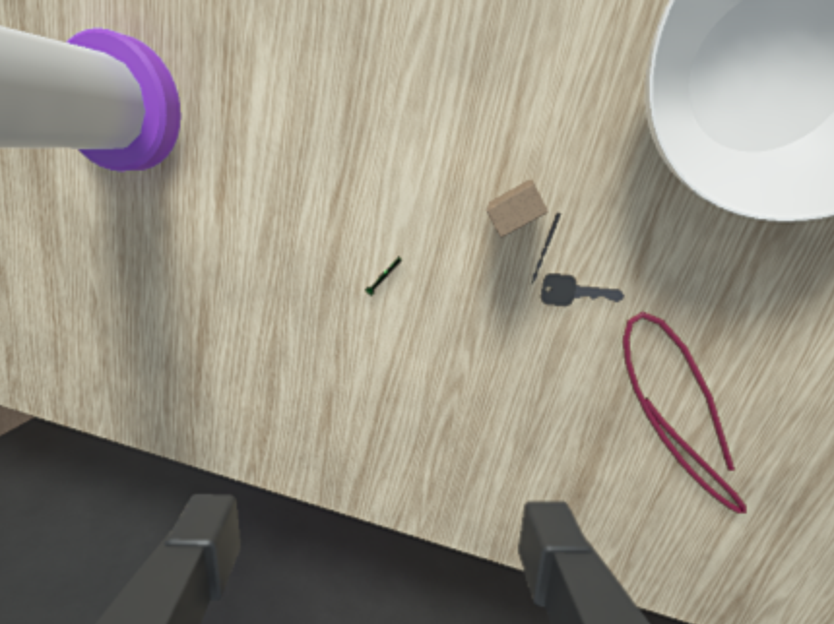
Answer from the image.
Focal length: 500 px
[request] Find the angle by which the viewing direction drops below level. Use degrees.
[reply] 71°
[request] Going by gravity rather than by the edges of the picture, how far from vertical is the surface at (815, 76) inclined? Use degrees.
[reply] 90°
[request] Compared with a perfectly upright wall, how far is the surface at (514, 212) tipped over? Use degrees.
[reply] 90°
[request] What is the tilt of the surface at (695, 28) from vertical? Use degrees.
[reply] 51°
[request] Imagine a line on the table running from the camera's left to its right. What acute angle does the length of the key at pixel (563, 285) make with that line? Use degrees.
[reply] 4°
